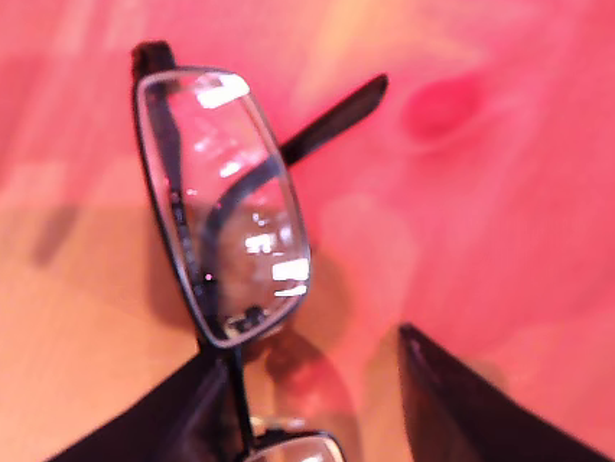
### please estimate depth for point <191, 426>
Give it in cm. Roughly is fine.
10 cm

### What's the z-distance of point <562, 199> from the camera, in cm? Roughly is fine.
13 cm

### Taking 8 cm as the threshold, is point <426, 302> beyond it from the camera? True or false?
True

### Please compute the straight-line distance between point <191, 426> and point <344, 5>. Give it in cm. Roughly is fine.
8 cm

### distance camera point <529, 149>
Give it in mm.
130 mm

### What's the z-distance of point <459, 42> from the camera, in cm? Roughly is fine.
13 cm

